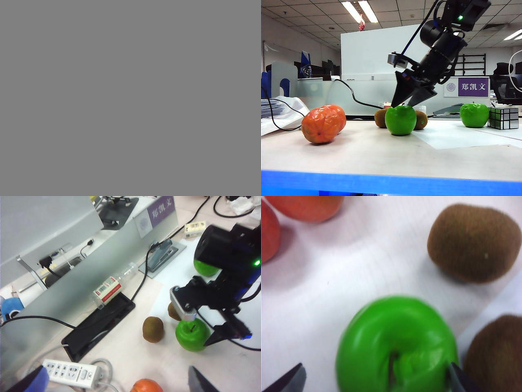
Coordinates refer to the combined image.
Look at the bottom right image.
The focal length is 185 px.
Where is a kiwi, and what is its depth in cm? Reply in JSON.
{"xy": [474, 242], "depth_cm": 13.4}
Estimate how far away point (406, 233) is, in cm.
19.5
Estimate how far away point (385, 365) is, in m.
0.102
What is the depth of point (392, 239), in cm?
19.5
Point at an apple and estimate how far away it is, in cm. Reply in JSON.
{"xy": [398, 345], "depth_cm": 10.6}
